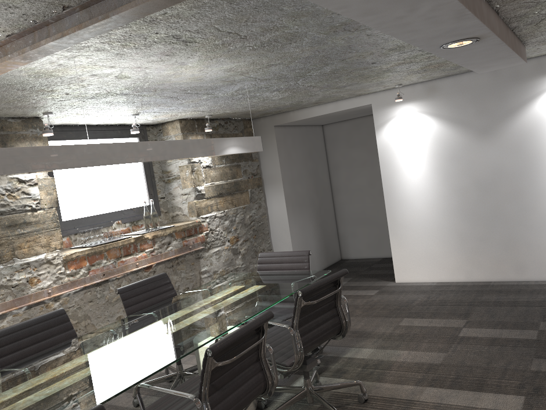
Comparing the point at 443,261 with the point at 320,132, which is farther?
the point at 320,132

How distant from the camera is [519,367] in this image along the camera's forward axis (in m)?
3.26

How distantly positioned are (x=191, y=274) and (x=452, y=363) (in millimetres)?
2768

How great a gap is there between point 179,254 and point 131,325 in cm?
212

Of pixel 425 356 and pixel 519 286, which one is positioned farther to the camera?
pixel 519 286

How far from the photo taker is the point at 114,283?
175 inches

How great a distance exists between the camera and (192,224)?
5.34m

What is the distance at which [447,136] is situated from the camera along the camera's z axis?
17.5 ft

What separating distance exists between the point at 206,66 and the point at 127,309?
170cm

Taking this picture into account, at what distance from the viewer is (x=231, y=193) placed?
5999 mm

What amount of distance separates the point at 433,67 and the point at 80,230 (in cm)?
344

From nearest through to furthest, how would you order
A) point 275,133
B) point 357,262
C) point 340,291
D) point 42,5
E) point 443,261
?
1. point 42,5
2. point 340,291
3. point 443,261
4. point 275,133
5. point 357,262

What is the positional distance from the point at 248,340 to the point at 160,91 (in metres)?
2.10

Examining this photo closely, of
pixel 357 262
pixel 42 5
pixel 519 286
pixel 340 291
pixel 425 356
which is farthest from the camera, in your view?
pixel 357 262

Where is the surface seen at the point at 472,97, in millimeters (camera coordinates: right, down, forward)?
(2001, -1073, 5151)

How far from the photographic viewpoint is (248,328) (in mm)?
2204

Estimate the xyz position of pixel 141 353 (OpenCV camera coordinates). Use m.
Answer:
(-0.63, 0.71, 2.46)

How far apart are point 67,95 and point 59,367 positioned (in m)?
1.76

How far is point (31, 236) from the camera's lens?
3.86 m

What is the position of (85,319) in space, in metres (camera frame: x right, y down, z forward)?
(-1.52, 0.93, 4.18)

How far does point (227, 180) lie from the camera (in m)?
5.97

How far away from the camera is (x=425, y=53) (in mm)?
3775

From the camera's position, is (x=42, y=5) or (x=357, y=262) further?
(x=357, y=262)
